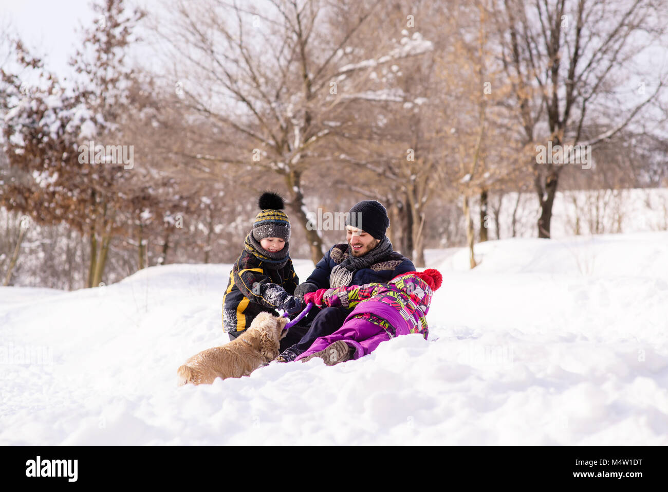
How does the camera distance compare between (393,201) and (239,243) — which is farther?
(239,243)

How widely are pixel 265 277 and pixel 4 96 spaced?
638 inches

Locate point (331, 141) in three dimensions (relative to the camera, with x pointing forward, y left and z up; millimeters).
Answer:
(12547, 63, 2857)

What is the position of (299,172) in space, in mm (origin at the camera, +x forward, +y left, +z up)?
(12445, 942, 1996)

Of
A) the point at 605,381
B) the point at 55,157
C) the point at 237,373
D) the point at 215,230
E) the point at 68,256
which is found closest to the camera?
the point at 605,381

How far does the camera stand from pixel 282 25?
1124 cm

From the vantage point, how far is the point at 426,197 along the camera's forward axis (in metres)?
15.3

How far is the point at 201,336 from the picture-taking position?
218 inches

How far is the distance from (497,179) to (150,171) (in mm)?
10130

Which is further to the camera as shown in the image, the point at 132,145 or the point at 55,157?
the point at 55,157

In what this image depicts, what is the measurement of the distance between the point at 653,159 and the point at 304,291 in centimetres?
1848

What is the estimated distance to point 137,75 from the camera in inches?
495

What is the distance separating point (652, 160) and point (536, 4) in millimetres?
7233

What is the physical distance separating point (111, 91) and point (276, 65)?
23.8ft

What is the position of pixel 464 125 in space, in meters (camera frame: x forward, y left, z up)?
(14.09, -4.01, 3.71)

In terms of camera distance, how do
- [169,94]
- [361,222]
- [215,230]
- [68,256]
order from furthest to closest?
[68,256] > [215,230] > [169,94] > [361,222]

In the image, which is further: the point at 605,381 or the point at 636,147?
the point at 636,147

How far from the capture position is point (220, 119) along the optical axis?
11062 mm

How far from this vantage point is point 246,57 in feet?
35.3

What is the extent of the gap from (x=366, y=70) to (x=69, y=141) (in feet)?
32.4

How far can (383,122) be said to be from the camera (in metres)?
12.6

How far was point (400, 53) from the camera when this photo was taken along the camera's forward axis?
410 inches

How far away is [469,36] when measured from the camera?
14.4 metres
